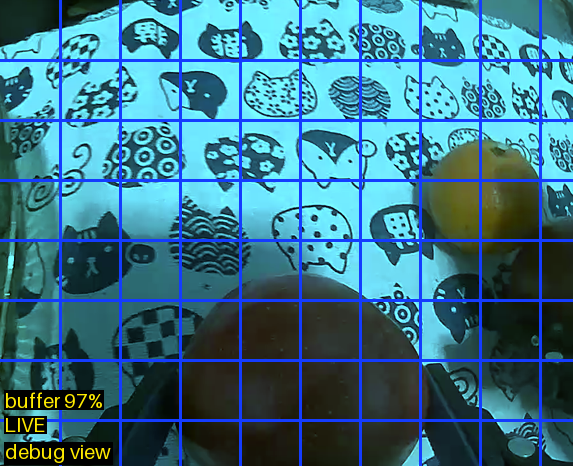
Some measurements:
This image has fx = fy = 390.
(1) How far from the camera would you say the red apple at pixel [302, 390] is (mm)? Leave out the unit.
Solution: 79
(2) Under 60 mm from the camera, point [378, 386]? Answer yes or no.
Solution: No
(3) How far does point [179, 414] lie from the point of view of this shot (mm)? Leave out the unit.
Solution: 93
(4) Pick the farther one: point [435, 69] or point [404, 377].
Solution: point [435, 69]
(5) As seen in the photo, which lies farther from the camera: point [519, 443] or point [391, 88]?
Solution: point [391, 88]
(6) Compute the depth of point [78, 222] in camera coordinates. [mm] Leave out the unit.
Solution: 159
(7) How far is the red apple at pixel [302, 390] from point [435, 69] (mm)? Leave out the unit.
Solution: 249
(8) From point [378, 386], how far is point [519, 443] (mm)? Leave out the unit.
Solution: 36
